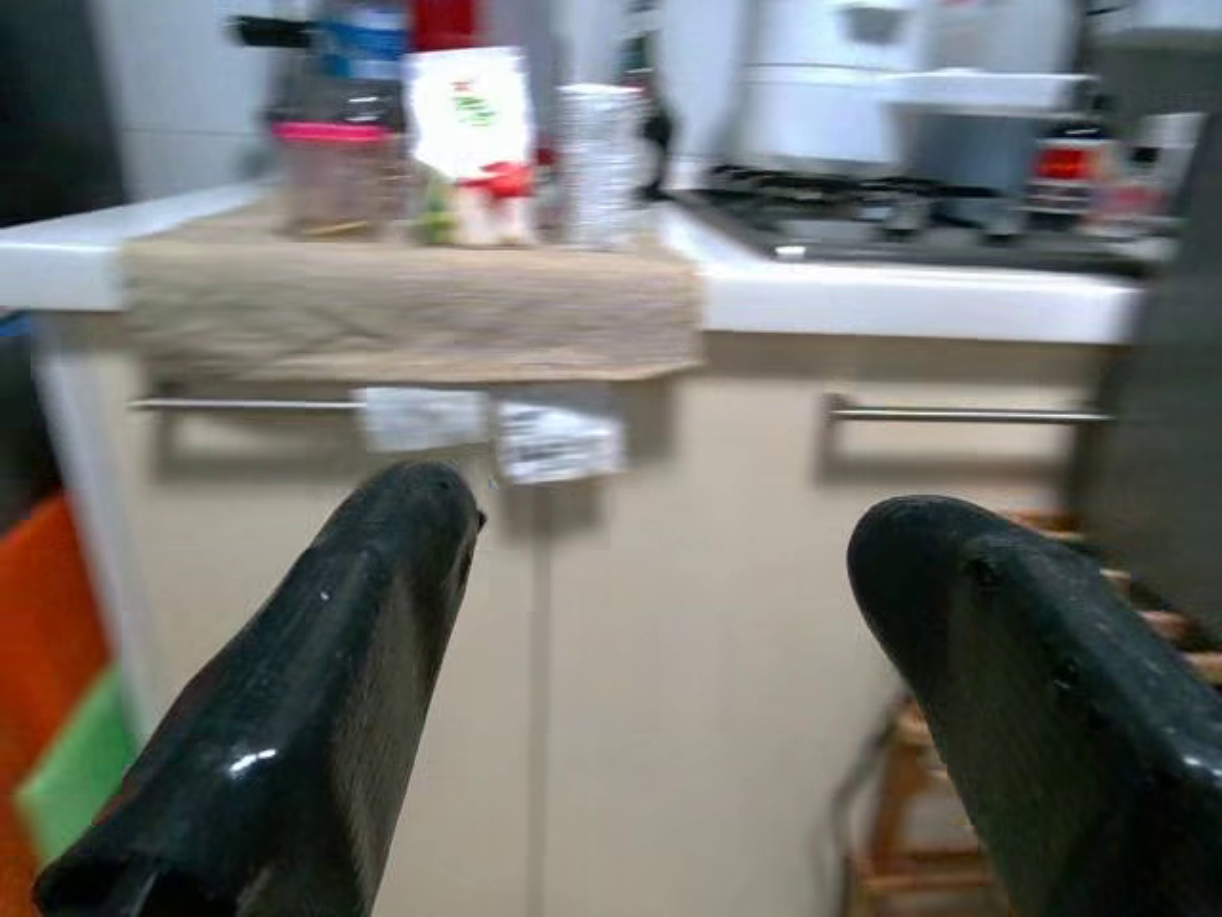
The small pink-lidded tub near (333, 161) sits 44 cm from the camera.
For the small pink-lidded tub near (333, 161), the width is 5 cm.
